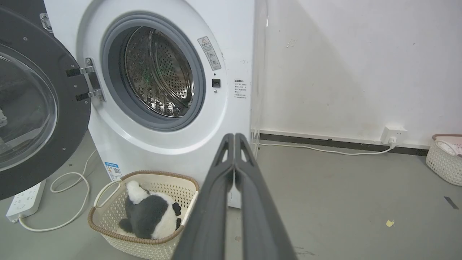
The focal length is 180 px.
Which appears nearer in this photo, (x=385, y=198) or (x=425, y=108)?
(x=385, y=198)

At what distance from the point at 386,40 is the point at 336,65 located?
0.215 metres

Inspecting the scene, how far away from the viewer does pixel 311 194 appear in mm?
729

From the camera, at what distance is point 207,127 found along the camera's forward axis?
53.2 cm

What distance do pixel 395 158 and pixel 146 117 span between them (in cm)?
120.6

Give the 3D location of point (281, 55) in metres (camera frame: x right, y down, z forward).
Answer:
(0.256, -0.354, 0.863)

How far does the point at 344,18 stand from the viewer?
73.8 centimetres

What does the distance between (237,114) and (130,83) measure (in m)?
0.415

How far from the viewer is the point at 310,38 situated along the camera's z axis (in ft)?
2.632

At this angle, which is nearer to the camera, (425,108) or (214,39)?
(214,39)

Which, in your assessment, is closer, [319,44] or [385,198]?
[385,198]

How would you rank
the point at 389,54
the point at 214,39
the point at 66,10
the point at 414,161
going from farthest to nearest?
the point at 414,161 > the point at 389,54 > the point at 66,10 > the point at 214,39

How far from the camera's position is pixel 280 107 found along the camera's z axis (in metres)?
0.978

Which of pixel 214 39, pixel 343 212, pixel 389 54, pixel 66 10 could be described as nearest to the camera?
pixel 214 39

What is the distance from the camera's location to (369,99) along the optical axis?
856 mm

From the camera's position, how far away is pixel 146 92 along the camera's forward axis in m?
0.667

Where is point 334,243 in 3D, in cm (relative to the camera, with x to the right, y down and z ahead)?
(33.8, 37.2, 55.1)

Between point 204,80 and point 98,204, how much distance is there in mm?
497

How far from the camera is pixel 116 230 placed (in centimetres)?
58.4

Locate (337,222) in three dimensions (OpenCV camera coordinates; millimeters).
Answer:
(388, 337, 615)

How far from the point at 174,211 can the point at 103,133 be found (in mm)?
382

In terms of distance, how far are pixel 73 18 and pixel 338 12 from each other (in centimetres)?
95.2

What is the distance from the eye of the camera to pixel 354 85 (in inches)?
33.17
